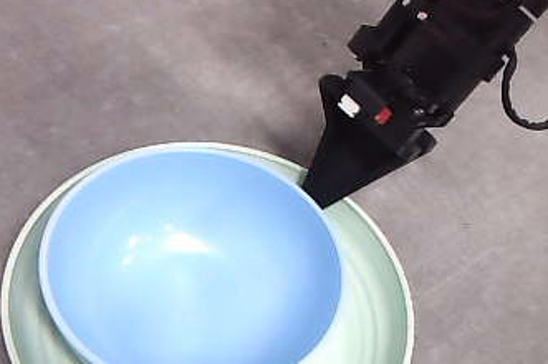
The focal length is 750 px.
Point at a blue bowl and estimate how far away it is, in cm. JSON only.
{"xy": [191, 283], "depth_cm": 40.0}
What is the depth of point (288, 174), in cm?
43.6
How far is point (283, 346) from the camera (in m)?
0.373
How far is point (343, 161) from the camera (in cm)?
40.4
